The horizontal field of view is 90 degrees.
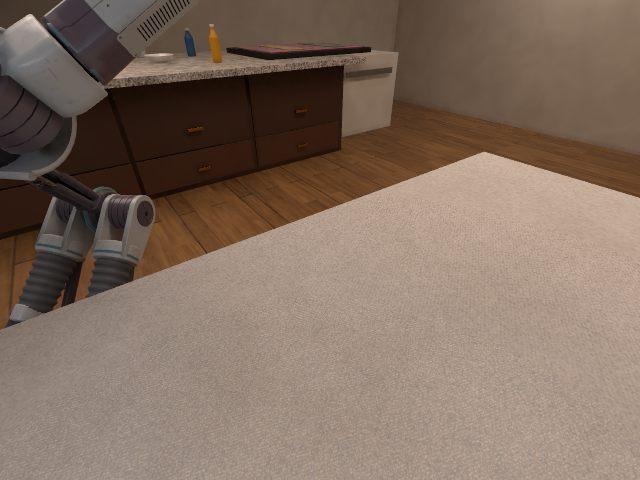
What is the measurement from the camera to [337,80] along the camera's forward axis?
3080 millimetres

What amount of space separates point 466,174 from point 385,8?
16.742 ft

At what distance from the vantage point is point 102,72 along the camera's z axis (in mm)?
537

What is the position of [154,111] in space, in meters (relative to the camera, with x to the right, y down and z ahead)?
(-1.180, -0.916, 2.299)

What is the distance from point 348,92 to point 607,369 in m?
3.70

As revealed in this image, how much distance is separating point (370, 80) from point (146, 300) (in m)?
3.86

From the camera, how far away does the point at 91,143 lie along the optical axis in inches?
85.32

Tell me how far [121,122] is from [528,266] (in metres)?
2.54

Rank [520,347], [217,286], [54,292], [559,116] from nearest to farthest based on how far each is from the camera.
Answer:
[520,347]
[217,286]
[54,292]
[559,116]

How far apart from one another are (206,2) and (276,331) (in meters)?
4.24

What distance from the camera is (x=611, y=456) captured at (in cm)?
36.9

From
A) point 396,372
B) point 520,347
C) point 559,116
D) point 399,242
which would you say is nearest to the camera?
point 396,372

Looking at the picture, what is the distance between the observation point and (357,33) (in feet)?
15.74

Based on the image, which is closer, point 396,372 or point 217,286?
point 396,372

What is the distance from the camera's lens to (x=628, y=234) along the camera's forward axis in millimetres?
742

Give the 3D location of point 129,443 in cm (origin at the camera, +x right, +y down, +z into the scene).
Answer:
(-22.5, 24.1, 38.2)

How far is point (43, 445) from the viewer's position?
38.0 centimetres

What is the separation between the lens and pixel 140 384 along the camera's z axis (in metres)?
0.44

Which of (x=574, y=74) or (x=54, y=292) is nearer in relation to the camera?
(x=54, y=292)

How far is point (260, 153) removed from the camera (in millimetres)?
2951

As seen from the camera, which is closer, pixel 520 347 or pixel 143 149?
pixel 520 347

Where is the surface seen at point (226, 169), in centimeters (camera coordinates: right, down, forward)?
(-81.9, -61.8, 282.6)

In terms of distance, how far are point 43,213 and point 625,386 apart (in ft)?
9.54
